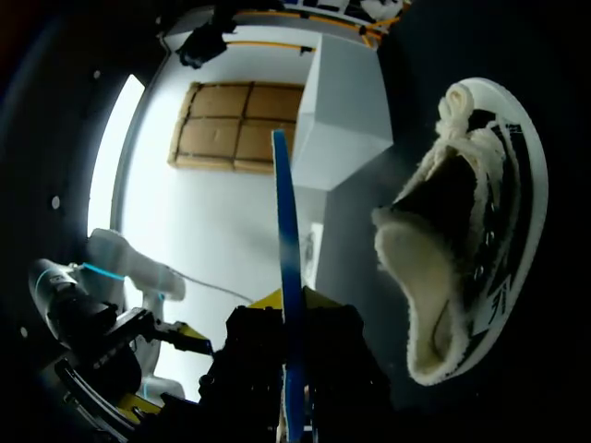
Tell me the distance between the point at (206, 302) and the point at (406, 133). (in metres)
~1.69 metres.
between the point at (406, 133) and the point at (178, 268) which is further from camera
The point at (178, 268).
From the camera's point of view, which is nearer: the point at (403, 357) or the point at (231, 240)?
The point at (403, 357).
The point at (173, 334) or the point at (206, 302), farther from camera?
The point at (206, 302).
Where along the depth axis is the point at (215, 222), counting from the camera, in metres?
~1.43 metres.
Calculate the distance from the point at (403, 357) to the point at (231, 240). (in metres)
~1.42 metres.
